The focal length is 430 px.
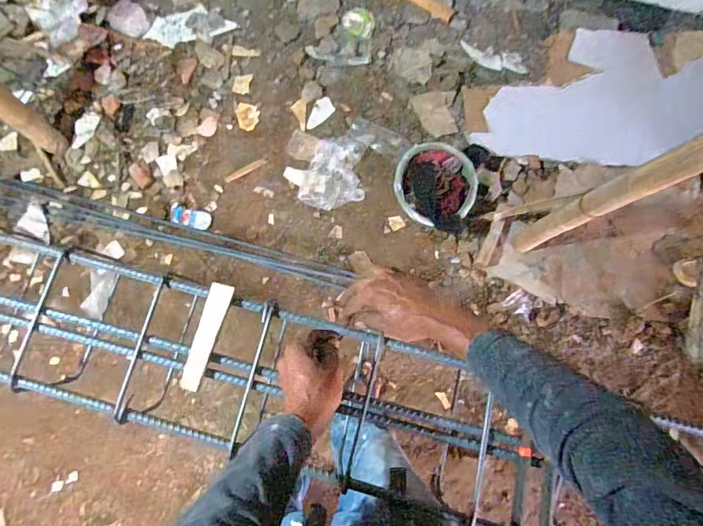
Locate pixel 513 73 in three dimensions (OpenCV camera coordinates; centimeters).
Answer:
(60.4, -70.5, 160.8)

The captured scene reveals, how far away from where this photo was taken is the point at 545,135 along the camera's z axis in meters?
1.654

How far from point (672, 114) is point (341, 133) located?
1.174 meters

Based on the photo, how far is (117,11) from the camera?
61.18 inches

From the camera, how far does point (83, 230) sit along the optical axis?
1.384 metres

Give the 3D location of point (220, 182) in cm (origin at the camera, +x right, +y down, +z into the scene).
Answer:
(-44.1, -27.1, 145.2)

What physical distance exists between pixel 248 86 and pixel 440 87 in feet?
2.249

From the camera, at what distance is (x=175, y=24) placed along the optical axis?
5.146 feet

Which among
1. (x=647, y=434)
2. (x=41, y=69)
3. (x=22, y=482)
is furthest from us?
(x=41, y=69)

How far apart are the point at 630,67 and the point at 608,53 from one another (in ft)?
0.305

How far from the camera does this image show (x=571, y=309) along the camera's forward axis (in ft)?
4.474

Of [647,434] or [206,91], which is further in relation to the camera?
[206,91]

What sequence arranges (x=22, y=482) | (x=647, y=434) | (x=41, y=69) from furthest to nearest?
(x=41, y=69) → (x=22, y=482) → (x=647, y=434)

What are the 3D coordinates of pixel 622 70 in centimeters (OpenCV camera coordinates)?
(96.7, -68.9, 154.5)

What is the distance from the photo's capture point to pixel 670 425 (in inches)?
22.22

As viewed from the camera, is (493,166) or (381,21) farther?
(381,21)

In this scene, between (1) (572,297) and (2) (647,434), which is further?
(1) (572,297)

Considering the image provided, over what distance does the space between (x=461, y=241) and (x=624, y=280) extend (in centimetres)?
53.1

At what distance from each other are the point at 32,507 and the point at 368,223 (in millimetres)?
1288

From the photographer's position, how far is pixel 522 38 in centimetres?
159.4

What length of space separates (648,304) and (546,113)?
77.6cm

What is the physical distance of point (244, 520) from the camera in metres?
0.373

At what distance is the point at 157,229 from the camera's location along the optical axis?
4.601 ft
